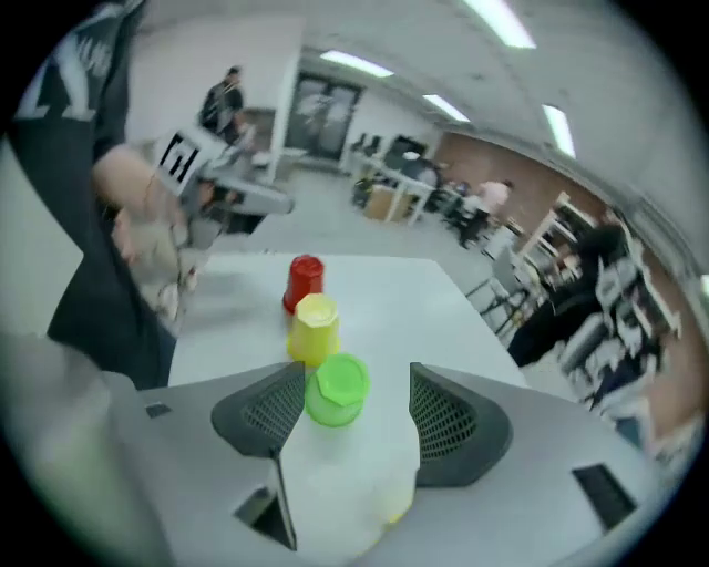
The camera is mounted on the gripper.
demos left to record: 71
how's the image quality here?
it's brightly lit but rather soft and blurry, with strong fisheye distortion and dark corners.
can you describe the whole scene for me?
a gripper is reaching over a white table where a red, a yellow and a green cup stand upside down in a row. someone in dark clothes is at the left next to another grey device. behind the table is a busy workroom with desks, shelves and a few people.
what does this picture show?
a wide-angle view of a two-jawed gripper at a white table with some colourful cups, in a large room with people in the background.
Is the gap between the camera and the surface at [235, 292] smaller than 0.5 ft? True or false?
false
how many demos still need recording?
71 demos
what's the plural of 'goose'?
geese
